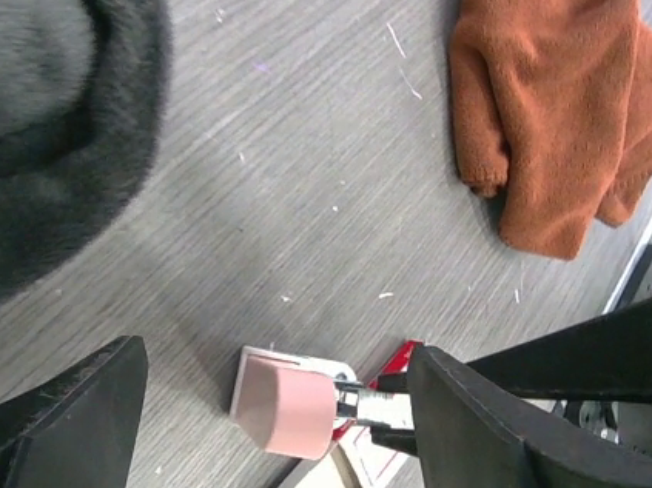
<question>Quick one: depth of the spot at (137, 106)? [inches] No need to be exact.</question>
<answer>4 inches</answer>
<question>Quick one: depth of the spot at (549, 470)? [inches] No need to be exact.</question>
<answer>3 inches</answer>
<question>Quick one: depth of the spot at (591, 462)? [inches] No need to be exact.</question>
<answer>3 inches</answer>
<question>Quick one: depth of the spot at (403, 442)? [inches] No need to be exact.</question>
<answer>8 inches</answer>
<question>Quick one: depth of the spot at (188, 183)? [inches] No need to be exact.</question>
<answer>8 inches</answer>
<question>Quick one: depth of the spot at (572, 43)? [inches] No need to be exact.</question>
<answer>12 inches</answer>
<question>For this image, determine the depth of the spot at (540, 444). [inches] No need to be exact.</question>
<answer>3 inches</answer>
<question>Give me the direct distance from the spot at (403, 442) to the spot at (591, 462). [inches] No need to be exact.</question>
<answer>5 inches</answer>
